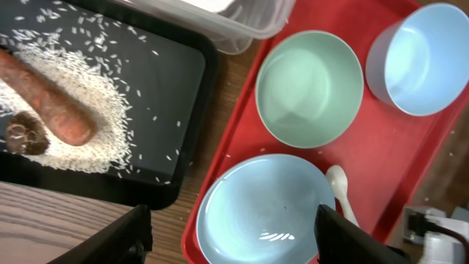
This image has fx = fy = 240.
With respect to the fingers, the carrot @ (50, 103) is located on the left.
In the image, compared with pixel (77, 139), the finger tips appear lower.
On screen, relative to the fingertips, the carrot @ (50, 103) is higher.
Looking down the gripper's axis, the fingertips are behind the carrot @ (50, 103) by 5 inches.
